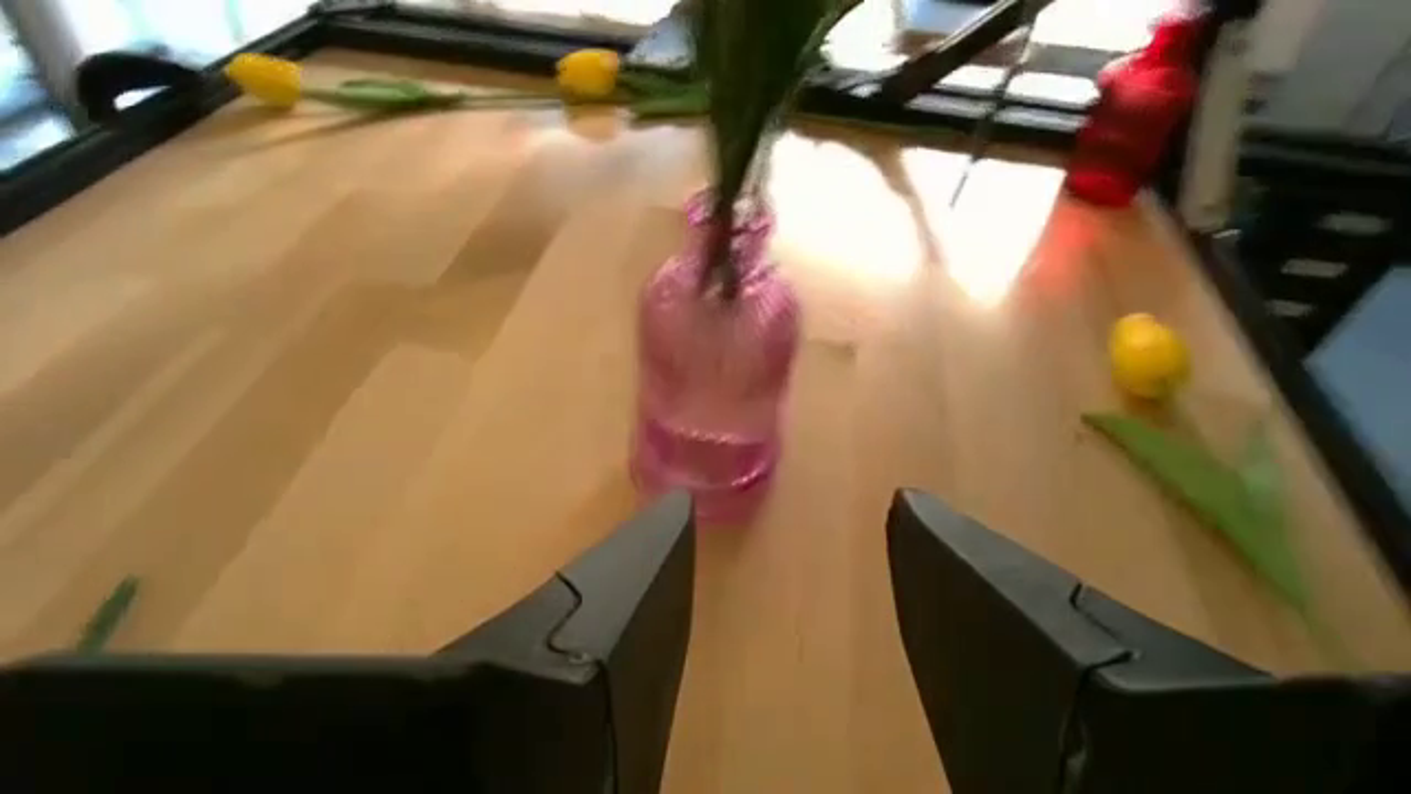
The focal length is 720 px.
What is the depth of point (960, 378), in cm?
38.3
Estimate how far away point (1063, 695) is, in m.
0.060
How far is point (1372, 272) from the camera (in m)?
0.635
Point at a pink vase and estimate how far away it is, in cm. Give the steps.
Pixel: (717, 345)
Edge pixels: (639, 352), (791, 360)
Apparent size = √((791 − 639)² + (360 − 352)²) = 152 px
Real size ≈ 5.6 cm
Distance from the camera = focal length × real size / apparent size = 720 × 5.6 / 152 = 26.5 cm
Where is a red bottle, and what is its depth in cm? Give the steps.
Pixel: (1149, 80)
Edge pixels: (1100, 91), (1179, 118)
Apparent size = √((1179 − 1100)² + (118 − 91)²) = 83 px
Real size ≈ 5.9 cm
Distance from the camera = focal length × real size / apparent size = 720 × 5.9 / 83 = 51.2 cm
